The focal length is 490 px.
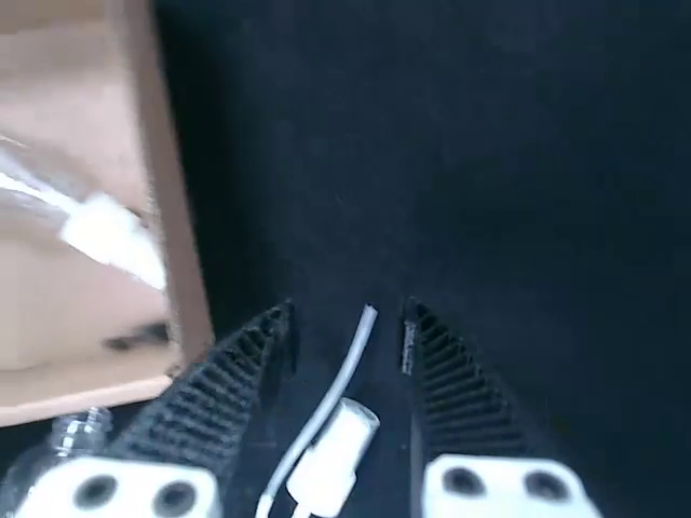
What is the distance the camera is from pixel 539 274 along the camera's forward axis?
21.0cm

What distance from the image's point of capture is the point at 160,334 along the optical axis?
20.9 centimetres

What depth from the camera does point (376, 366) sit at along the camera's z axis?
211mm

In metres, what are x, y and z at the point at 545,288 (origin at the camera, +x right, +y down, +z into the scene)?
(0.089, 0.015, 0.210)

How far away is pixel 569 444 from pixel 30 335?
0.770 ft

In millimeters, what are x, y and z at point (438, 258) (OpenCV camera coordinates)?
(43, 2, 210)

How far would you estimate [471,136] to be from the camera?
208mm

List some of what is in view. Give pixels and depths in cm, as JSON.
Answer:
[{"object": "box", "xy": [177, 236], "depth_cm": 17.9}]

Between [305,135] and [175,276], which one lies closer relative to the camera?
[175,276]

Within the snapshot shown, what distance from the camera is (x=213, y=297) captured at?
209mm

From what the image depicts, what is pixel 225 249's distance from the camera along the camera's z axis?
0.21 m

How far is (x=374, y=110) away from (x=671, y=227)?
0.14 m

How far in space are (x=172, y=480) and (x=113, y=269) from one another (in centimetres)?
15.1

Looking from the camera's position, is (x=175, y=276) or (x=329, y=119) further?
(x=329, y=119)

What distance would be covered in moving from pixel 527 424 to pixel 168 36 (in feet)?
0.65

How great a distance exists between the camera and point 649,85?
0.21 metres

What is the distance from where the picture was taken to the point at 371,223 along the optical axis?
209 millimetres
